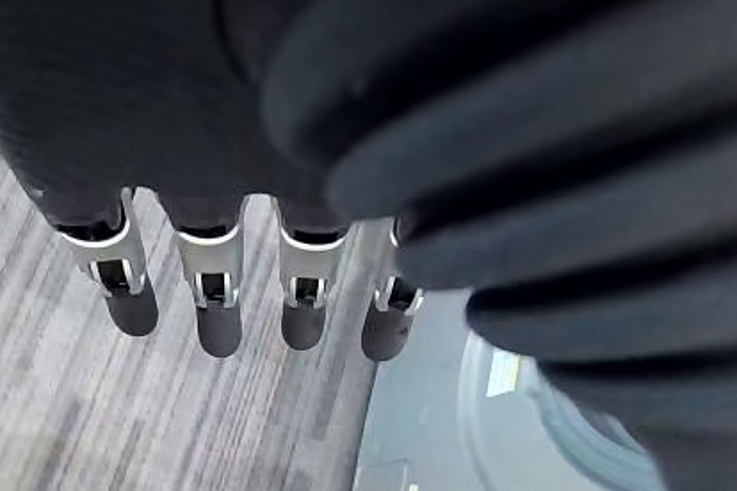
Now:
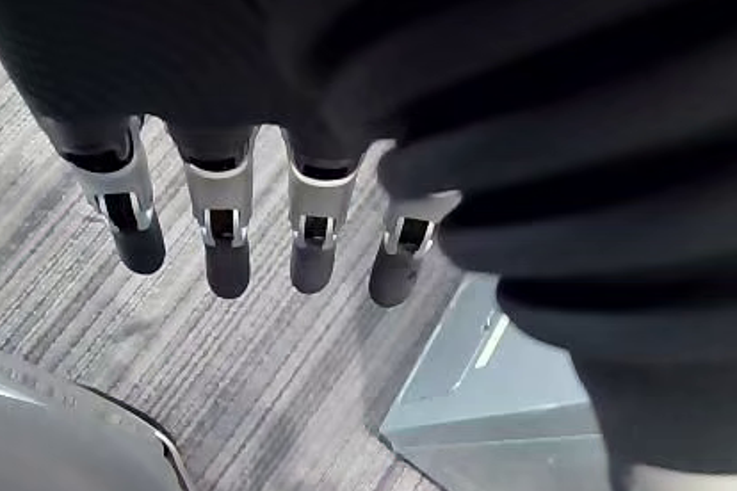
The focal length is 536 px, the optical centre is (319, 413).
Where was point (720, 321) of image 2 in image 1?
on the gripper
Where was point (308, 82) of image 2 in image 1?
on the gripper
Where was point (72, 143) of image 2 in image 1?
on the gripper
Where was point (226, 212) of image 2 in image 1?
moved
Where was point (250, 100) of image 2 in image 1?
on the gripper
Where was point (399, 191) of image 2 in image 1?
on the gripper
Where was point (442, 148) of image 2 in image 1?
on the gripper
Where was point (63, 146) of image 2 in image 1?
on the gripper
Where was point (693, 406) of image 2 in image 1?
on the gripper
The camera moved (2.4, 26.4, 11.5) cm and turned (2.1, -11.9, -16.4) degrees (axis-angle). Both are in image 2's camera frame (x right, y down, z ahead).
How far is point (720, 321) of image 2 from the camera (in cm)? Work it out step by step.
Match in image 1: it moves with the camera, so can't triangulate
Depth by eye: about 5.3 cm
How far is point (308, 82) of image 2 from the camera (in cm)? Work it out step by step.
Match in image 1: it moves with the camera, so can't triangulate
Depth by eye: about 6.0 cm
